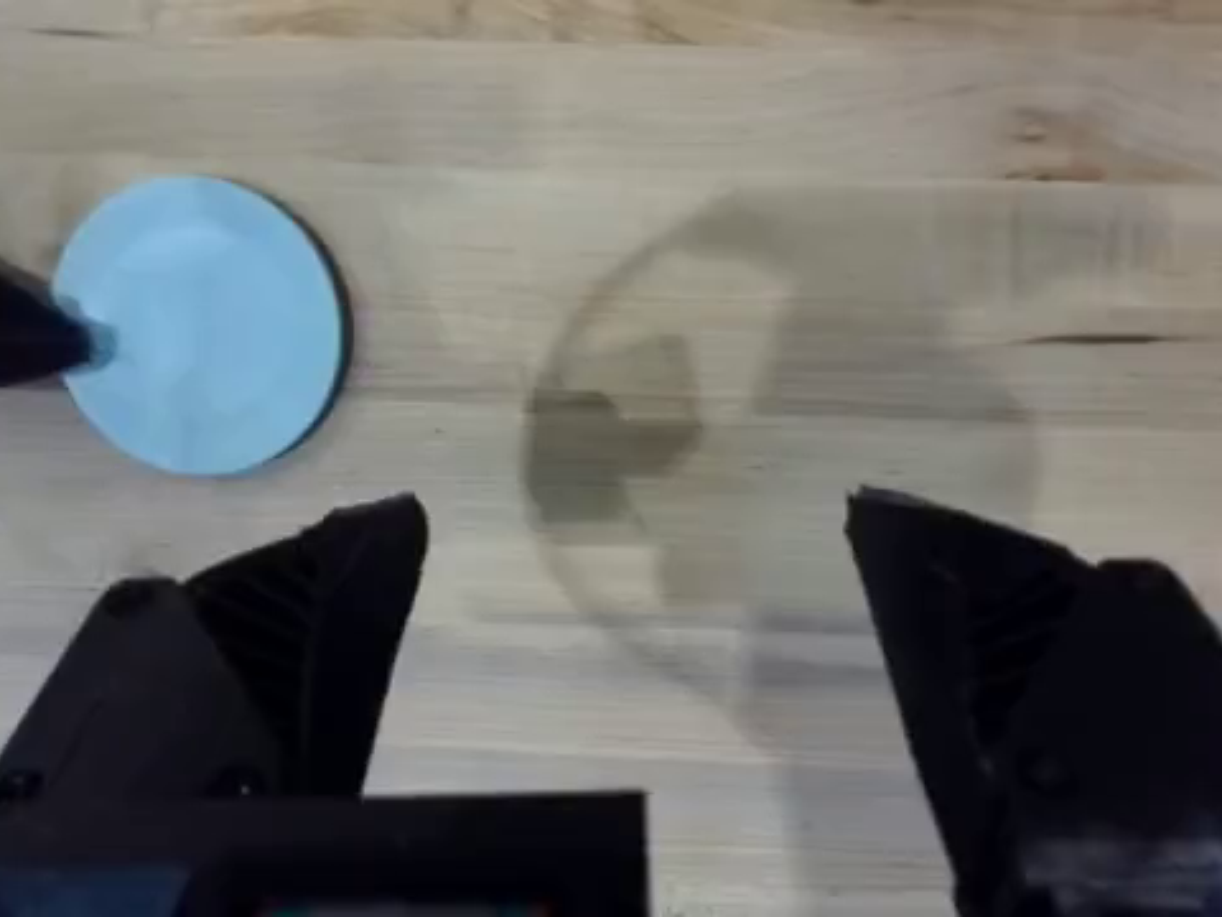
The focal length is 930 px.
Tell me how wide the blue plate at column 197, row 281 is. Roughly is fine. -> 10 centimeters, roughly.
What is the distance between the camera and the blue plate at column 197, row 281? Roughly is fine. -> I'd say 36 centimeters.
